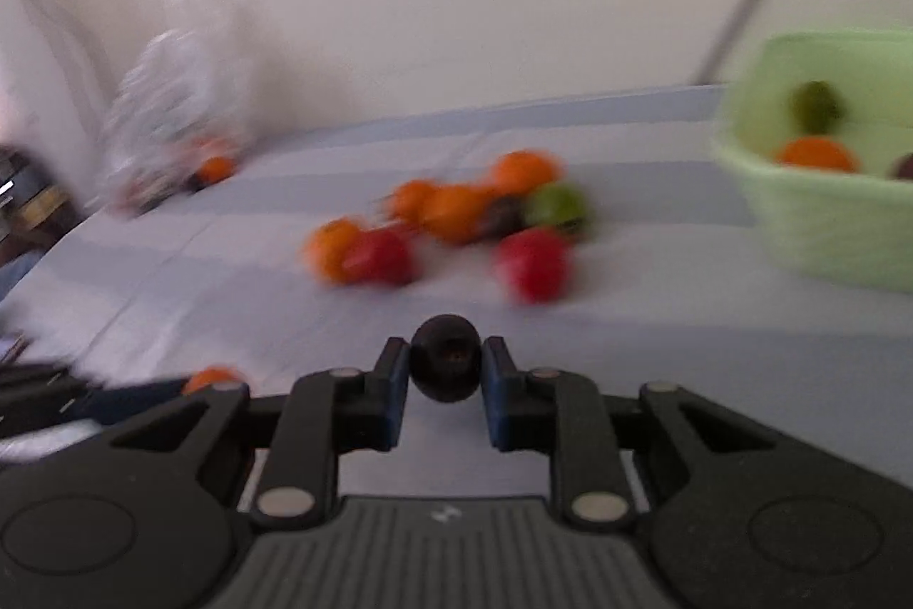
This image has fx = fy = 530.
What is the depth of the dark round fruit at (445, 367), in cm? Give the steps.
True size ≈ 2.5 cm
Opposite edges: (445, 314), (445, 403)
Size in the image = 403 - 314 = 89 px
Depth = focal length × true size / size in the image = 530 × 2.5 / 89 = 14.9 cm
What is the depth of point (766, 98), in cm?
23.4
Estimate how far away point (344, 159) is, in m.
0.462
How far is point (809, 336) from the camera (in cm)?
15.6
